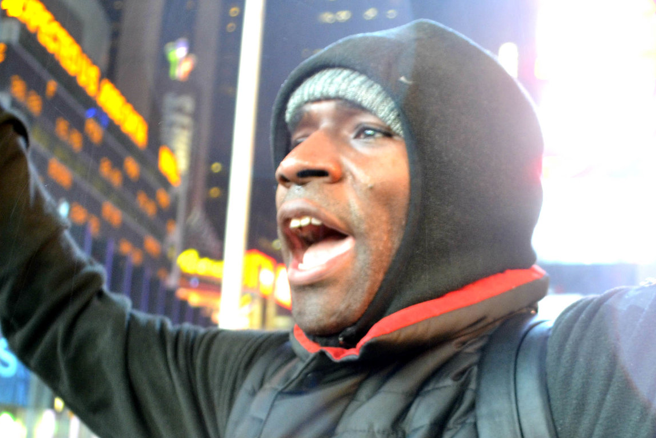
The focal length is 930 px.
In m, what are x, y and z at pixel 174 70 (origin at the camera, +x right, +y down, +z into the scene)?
(-1.22, -1.20, 8.08)

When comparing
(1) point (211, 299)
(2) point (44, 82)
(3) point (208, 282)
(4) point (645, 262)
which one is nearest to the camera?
(2) point (44, 82)

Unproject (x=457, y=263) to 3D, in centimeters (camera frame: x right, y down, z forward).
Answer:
(21, 7, 149)

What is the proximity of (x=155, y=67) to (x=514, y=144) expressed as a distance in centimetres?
396

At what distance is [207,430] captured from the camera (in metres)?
1.73

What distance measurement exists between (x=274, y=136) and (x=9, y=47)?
747cm

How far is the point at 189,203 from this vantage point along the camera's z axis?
22647 mm

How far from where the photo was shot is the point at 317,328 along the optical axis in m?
1.47

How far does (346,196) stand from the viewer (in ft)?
4.87

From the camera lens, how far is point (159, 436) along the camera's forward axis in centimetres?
178

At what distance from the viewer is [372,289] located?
1.45 meters

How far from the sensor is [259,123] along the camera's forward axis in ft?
38.1

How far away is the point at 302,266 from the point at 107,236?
158ft

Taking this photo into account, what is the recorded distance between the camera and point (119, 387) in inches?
70.8

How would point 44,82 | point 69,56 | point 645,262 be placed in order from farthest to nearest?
point 645,262
point 44,82
point 69,56

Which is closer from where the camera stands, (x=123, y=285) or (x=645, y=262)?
(x=645, y=262)

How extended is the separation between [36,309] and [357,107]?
0.75 metres

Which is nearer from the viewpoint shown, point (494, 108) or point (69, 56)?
point (494, 108)

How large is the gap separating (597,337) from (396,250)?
0.41 m

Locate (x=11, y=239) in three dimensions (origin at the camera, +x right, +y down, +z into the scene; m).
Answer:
(-0.59, 0.04, 1.87)

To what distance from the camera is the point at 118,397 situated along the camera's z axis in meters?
1.80

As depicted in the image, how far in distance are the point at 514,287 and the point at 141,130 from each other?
797 cm

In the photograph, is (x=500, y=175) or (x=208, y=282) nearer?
(x=500, y=175)
